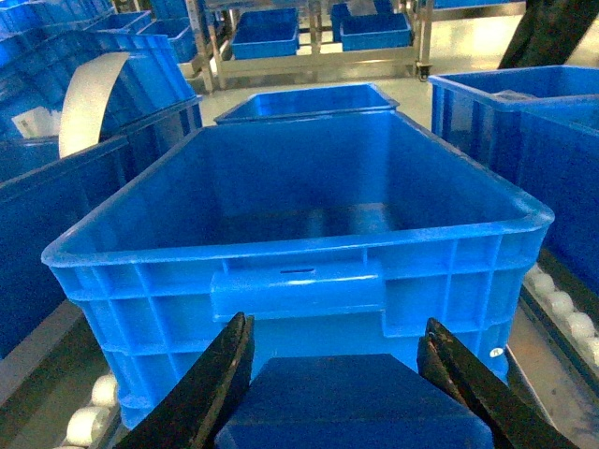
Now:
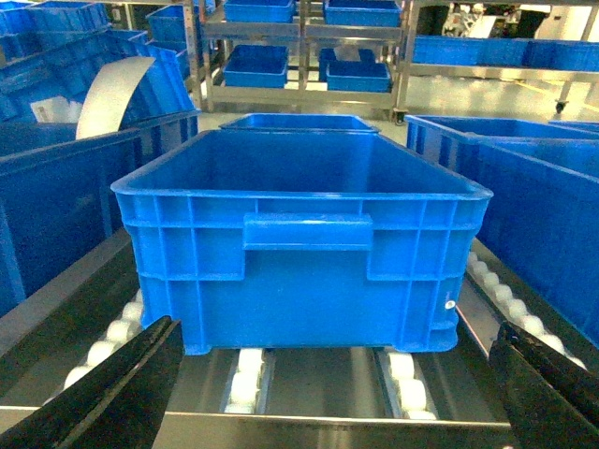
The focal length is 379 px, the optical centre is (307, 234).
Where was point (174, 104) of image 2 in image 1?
[169, 95]
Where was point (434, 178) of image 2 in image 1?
[469, 177]
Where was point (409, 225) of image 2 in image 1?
[435, 270]
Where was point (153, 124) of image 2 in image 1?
[144, 125]
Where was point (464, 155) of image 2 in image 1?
[502, 125]
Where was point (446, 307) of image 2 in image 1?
[492, 355]
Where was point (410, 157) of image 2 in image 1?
[436, 145]
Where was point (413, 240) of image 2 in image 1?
[442, 287]
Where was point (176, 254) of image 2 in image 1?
[138, 327]
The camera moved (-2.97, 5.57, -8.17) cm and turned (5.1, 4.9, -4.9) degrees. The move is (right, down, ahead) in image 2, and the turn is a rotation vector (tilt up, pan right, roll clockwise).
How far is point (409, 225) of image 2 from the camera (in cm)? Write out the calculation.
Match in image 1: (435, 270)
Lens distortion: small
With the camera's turn undone = (435, 270) rotated by (-5.1, -4.9, 4.9) degrees = (396, 312)
Parallax in y = 312 - 225 = 87 px
Pixels from centre = 312 - 234 = 78 px
Depth = (focal length * move down - pixels from centre * move ahead) / parallax = (379 * 5.57 - 78 * (-8.17)) / 87 = (2111.03 - (-637.26)) / 87 = 2748.29 / 87 = 31.6 cm
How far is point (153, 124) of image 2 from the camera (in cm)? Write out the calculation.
Match in image 1: (144, 125)
Lens distortion: small
With the camera's turn undone = (144, 125) rotated by (-5.1, -4.9, 4.9) degrees = (117, 142)
Parallax in x = 117 - 153 = -36 px
Pixels from centre = 117 - 307 = -190 px
Depth = (focal length * move right - pixels from centre * move ahead) / parallax = (379 * (-2.97) - (-190) * (-8.17)) / (-36) = (-1125.63 - 1552.3) / (-36) = -2677.93 / (-36) = 74.4 cm
